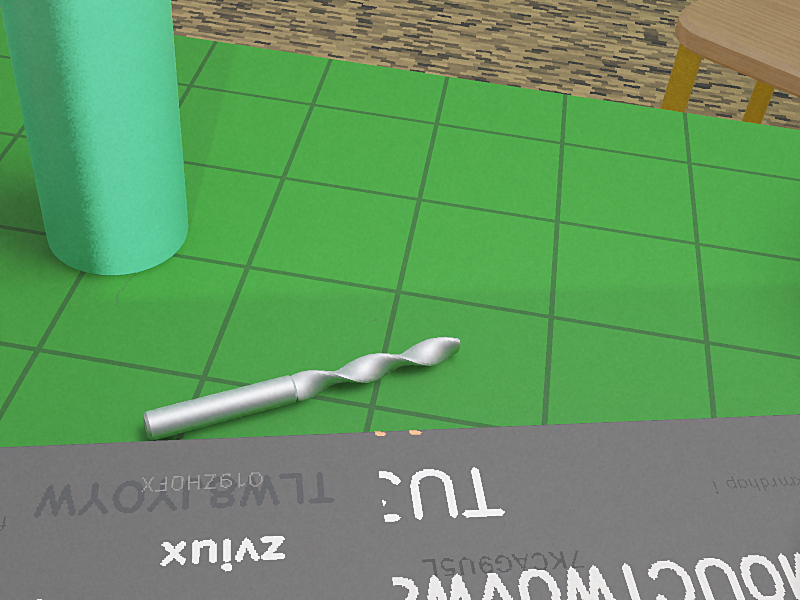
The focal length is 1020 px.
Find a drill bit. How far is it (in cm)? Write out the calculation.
Pixel: (288, 389)
Opposite edges: (145, 427), (459, 345)
Apparent span = √((459 - 145)² + (427 - 345)²) = 325 px
Actual span ≈ 7.0 cm
Depth = focal length · actual span / apparent span = 1020 · 7.0 / 325 = 22.0 cm
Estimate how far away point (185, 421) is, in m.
0.21
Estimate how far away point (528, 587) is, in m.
0.15
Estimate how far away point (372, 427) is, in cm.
21.6
